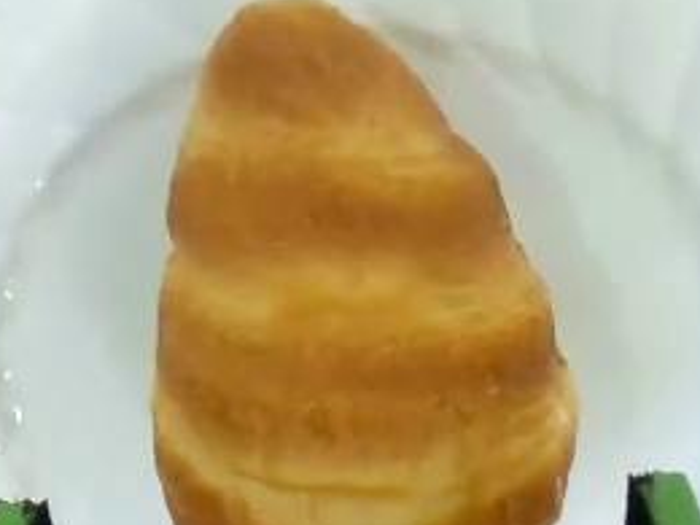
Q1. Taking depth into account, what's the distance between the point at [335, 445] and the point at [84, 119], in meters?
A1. 0.074 m

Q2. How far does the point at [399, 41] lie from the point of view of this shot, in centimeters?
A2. 15.5 cm

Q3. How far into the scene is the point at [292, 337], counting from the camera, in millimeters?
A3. 133 mm

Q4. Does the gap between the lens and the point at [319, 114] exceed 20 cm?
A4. no

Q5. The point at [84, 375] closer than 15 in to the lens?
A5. yes

